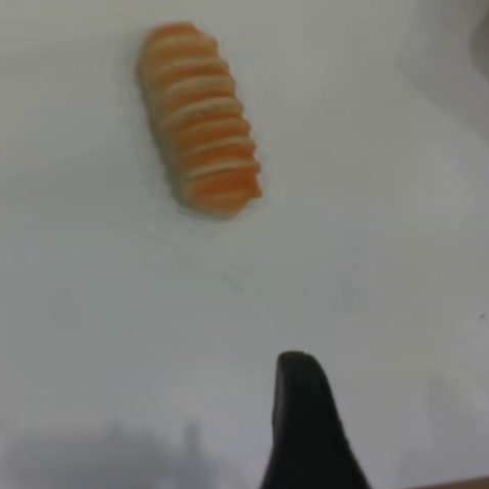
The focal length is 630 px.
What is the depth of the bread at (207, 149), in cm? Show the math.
Physical span ≈ 13.4 cm
Edges: (165, 25), (230, 216)
Span in the image = √((230 − 165)² + (216 − 25)²) = 202 px
Distance from the camera = focal length × physical span / span in the image = 630 × 13.4 / 202 = 41.8 cm
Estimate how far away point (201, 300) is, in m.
0.405
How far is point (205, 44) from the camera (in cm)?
41.7
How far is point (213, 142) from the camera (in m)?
0.394
